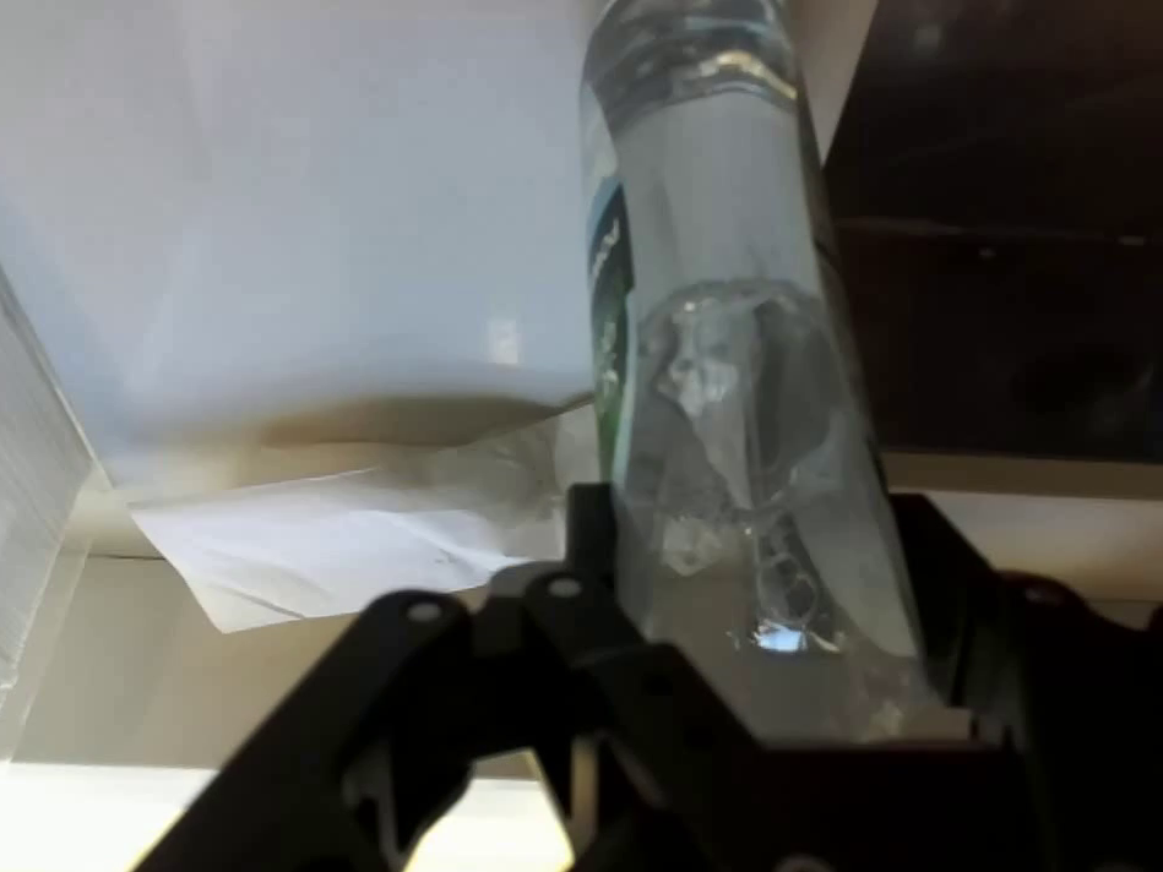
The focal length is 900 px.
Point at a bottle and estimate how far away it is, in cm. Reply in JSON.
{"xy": [762, 577], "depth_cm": 14.2}
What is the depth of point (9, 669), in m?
0.325
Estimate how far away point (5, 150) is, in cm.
25.2
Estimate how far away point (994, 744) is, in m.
0.099
